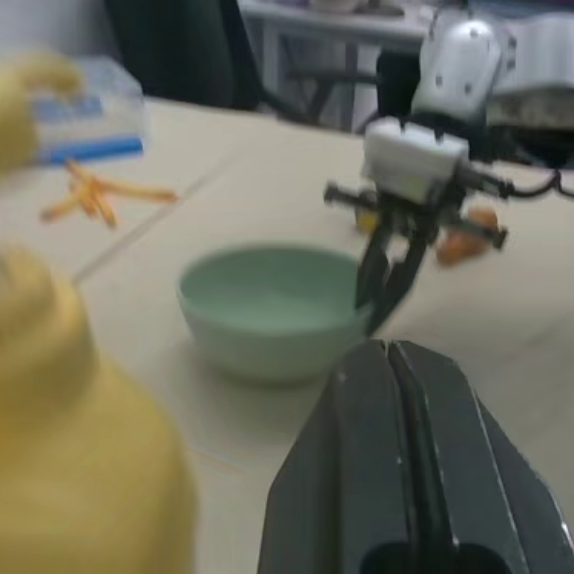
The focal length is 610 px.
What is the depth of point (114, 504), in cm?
10.5
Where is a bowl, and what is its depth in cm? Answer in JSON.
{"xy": [278, 307], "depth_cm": 41.4}
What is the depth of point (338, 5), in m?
1.227
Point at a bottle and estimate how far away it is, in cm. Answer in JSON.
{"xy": [26, 484], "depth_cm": 9.6}
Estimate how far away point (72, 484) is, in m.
0.101
